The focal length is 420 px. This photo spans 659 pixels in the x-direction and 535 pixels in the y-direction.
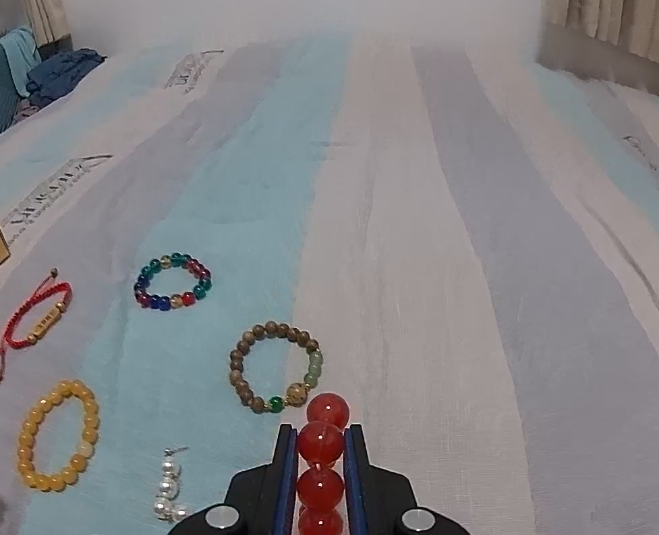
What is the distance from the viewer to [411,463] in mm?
196

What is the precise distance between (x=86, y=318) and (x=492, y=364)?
0.29m

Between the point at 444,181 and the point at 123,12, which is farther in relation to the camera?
the point at 123,12

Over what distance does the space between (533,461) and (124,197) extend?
18.30 inches

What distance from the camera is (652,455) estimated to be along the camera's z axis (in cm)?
18.8

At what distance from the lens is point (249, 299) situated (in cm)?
29.3

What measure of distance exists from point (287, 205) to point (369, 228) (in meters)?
0.09

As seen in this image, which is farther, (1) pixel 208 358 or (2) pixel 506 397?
(1) pixel 208 358

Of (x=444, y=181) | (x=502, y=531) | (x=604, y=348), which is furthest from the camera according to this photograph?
(x=444, y=181)

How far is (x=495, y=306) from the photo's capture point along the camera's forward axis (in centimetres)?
29.0

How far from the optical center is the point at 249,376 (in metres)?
0.24

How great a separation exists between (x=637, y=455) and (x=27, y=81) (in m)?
1.47

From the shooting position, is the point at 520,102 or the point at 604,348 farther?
the point at 520,102

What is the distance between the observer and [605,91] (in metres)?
0.90

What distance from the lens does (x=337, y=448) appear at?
0.354 feet

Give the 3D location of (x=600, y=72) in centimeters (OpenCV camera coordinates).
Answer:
(82.7, -64.8, 98.8)

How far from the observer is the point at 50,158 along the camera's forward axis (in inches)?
23.49

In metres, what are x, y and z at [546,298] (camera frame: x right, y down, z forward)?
(0.173, 0.020, 0.299)

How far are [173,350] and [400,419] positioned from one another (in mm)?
153

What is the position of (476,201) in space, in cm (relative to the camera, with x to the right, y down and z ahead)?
(15.7, -7.4, 42.5)

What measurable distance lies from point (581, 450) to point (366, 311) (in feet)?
0.56

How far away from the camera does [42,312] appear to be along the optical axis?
278mm

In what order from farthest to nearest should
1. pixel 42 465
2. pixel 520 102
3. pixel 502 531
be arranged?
pixel 520 102 → pixel 42 465 → pixel 502 531
